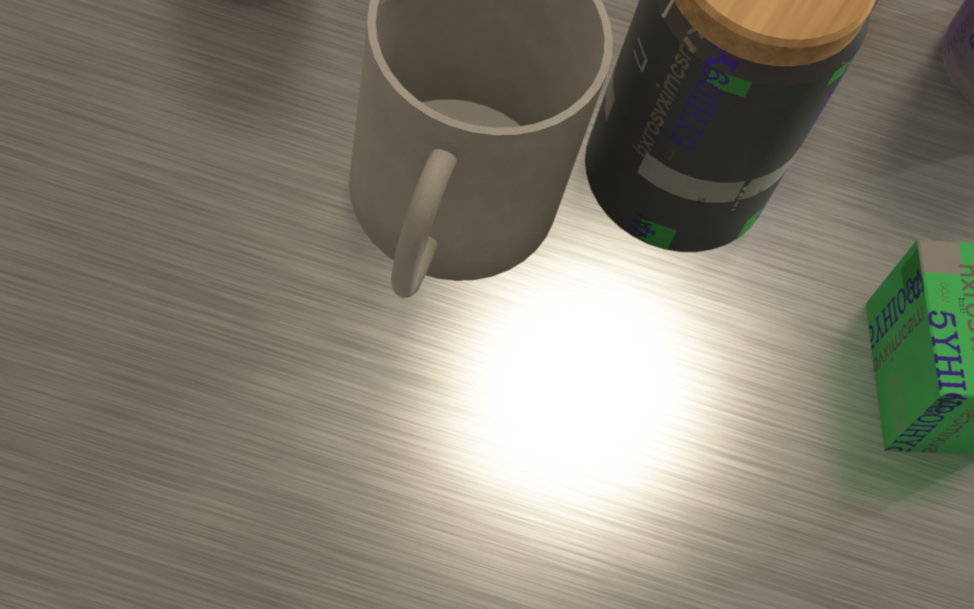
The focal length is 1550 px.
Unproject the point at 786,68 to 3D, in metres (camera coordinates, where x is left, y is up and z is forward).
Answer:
(-0.104, 0.082, 0.541)

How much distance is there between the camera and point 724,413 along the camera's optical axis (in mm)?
629

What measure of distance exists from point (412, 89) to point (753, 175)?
152mm

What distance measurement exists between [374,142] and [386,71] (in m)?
0.04

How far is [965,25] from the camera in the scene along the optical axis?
69.8cm

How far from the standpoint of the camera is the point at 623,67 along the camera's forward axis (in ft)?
1.96

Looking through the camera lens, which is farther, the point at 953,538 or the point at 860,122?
the point at 860,122

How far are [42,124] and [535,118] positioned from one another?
20.6 cm

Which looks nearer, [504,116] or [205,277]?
[205,277]

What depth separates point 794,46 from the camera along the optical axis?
1.732 ft

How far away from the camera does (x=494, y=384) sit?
0.62 meters

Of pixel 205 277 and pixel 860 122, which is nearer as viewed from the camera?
pixel 205 277

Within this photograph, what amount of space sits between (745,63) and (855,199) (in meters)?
0.17

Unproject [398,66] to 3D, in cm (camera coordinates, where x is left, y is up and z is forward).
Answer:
(3.6, 9.7, 63.2)

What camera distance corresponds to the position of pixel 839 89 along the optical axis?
2.327 feet

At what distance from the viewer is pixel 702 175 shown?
59.8 centimetres

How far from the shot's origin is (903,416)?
61.3 cm

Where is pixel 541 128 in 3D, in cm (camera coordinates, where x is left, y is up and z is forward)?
(-1.9, 6.2, 54.3)

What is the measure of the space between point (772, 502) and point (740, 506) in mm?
13

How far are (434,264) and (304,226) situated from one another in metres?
0.06

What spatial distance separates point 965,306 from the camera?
0.60m
